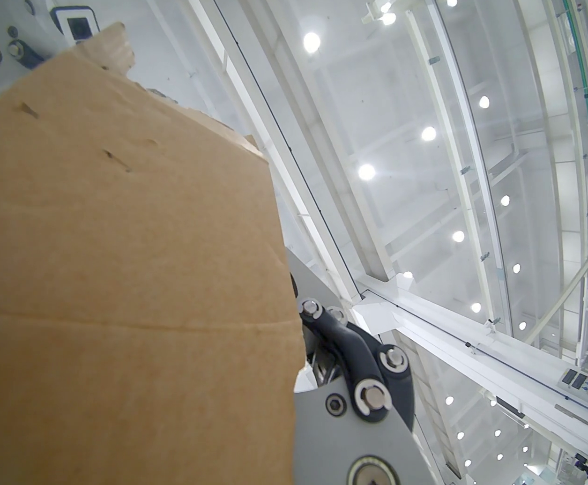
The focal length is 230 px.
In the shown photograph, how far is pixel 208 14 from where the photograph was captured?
3619 millimetres

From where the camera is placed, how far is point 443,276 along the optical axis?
502.5 centimetres

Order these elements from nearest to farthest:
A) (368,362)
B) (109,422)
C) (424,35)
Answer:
1. (109,422)
2. (368,362)
3. (424,35)

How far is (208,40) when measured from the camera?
4.10 meters

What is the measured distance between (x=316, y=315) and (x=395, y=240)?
5.43m

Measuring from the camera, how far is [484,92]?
11.436ft

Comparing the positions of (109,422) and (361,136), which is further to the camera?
(361,136)

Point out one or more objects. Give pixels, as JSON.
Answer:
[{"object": "carton", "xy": [136, 275]}]

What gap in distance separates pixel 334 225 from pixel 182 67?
469.7 cm

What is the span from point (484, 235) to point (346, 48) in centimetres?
410.5

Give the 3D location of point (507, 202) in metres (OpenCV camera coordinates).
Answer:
(3.970, -0.748, 4.061)

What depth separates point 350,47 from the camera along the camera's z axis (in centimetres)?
369.7

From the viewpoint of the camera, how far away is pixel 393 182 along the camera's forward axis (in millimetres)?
4571

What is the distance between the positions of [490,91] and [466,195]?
1702mm

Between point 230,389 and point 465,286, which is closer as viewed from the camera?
point 230,389

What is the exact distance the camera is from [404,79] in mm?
3732

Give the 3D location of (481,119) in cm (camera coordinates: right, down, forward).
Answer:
(313.4, -205.2, 363.6)

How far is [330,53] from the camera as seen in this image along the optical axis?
380.9 cm
